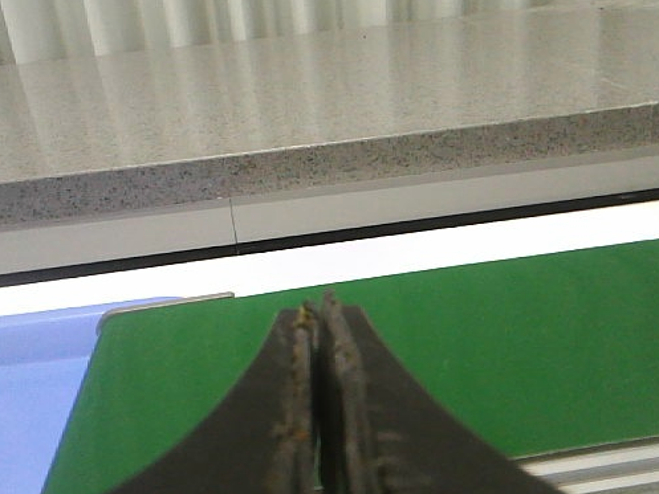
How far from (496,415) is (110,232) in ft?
1.241

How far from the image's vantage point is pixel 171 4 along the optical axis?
0.948m

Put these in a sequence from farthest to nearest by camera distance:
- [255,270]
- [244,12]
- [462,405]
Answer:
[244,12] → [255,270] → [462,405]

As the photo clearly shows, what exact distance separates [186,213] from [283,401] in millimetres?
483

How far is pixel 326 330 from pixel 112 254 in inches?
19.10

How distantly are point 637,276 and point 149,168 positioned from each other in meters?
0.363

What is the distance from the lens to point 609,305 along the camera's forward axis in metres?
0.343

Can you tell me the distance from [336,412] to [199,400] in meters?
0.223

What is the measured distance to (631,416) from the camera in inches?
10.77

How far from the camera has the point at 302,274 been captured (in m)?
0.518

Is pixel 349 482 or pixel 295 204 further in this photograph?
pixel 295 204

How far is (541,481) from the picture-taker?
0.068 m

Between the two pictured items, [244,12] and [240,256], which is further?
[244,12]

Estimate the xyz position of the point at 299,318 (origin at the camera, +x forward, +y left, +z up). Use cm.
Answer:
(11.4, 0.5, -1.2)

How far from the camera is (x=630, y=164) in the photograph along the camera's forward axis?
59.7cm

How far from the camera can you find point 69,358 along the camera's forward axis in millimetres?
437

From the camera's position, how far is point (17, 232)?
535 millimetres

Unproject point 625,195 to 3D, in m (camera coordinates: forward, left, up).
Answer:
(0.603, -0.270, 0.048)

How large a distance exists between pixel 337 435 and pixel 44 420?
349 millimetres

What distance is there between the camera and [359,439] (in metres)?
0.078

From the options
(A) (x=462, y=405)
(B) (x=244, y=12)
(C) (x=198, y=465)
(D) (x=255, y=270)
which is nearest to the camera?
(C) (x=198, y=465)

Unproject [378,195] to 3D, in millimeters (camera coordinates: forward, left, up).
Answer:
(575, -43, 46)

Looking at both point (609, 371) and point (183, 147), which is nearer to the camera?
point (609, 371)
